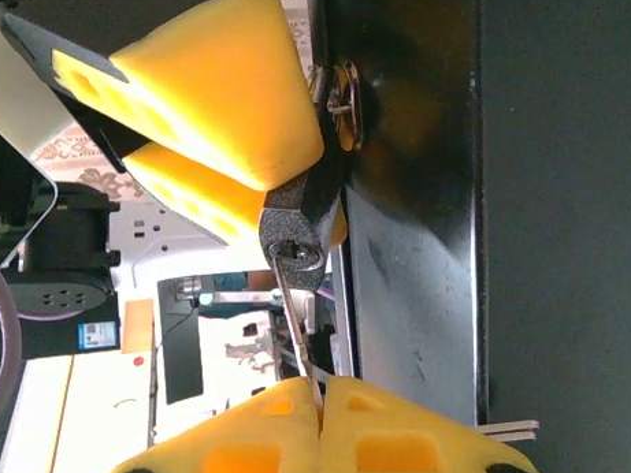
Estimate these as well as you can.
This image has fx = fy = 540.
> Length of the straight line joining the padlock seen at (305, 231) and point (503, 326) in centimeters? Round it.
4 cm
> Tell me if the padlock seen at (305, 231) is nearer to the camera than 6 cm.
no
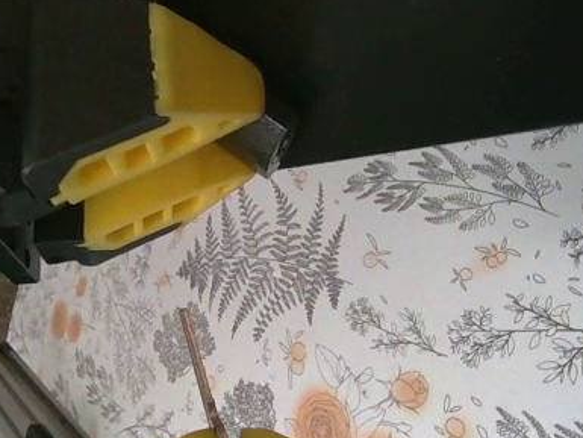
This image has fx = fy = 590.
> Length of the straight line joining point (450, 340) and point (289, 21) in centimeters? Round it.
16 cm
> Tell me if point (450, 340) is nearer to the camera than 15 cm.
no
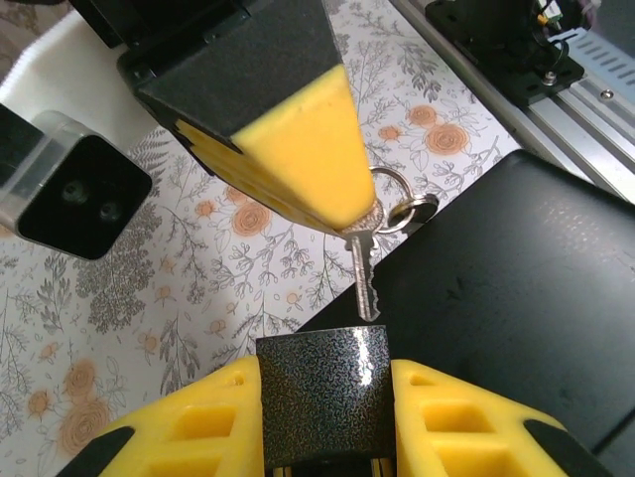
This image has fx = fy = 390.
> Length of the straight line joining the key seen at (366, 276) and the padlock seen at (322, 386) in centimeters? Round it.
3 cm
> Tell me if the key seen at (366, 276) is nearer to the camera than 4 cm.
no
